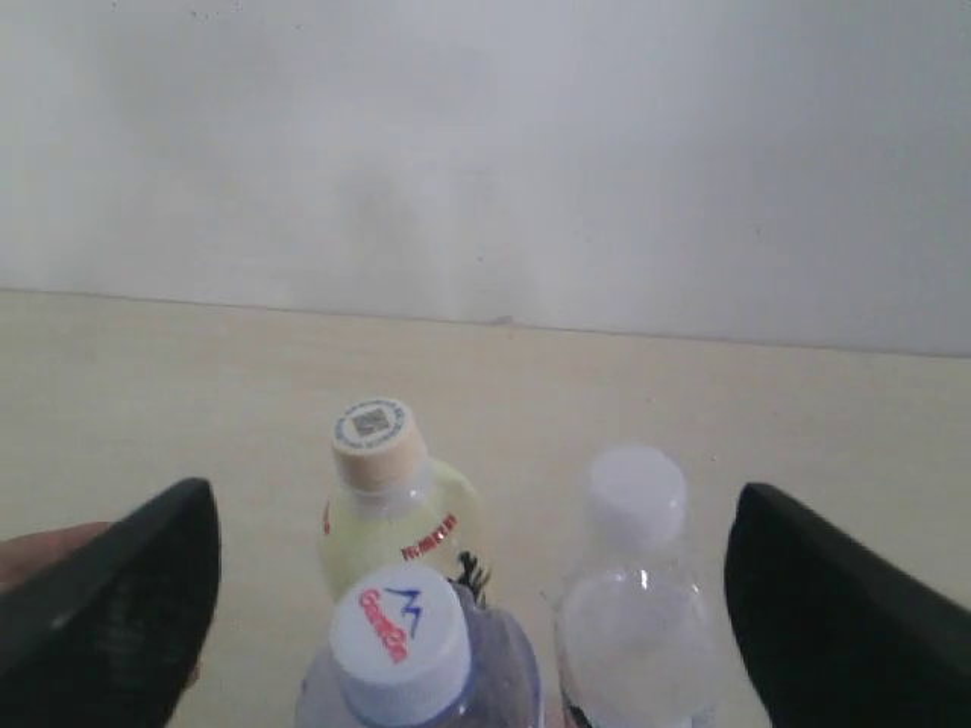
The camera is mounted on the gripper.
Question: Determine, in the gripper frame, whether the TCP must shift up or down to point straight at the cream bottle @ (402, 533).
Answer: down

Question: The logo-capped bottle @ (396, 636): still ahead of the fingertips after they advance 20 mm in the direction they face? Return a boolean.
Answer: true

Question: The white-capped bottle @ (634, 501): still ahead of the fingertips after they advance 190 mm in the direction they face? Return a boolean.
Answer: false

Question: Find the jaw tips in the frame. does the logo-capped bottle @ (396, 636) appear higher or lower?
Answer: lower

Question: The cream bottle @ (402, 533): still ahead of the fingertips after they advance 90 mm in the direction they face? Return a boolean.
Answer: true

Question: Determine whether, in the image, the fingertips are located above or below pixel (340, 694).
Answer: above

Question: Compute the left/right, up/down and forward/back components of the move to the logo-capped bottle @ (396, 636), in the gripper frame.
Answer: left 19 mm, down 54 mm, forward 37 mm

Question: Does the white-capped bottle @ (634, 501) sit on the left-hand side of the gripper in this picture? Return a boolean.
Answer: false

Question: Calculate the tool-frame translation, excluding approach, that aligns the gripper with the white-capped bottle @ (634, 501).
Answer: right 48 mm, down 57 mm

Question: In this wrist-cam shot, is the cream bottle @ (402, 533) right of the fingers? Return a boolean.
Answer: false

